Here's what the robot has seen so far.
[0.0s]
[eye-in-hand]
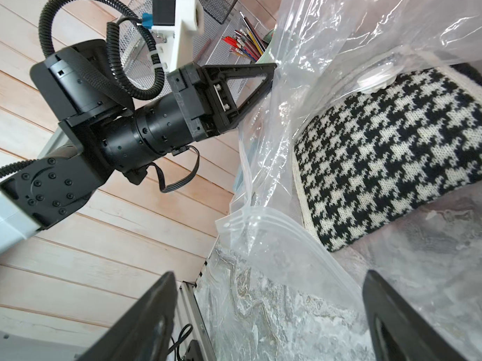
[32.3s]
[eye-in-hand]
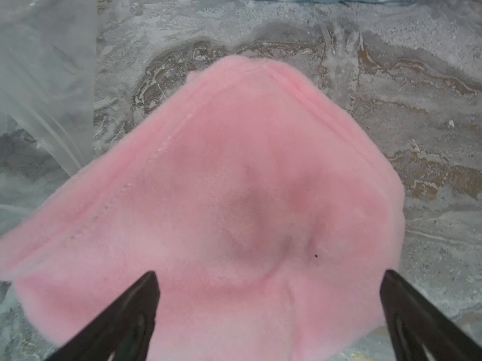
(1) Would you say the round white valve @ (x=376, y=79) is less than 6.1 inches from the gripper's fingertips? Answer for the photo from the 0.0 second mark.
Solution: No.
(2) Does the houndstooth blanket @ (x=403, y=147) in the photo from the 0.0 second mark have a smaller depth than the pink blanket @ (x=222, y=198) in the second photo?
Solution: No.
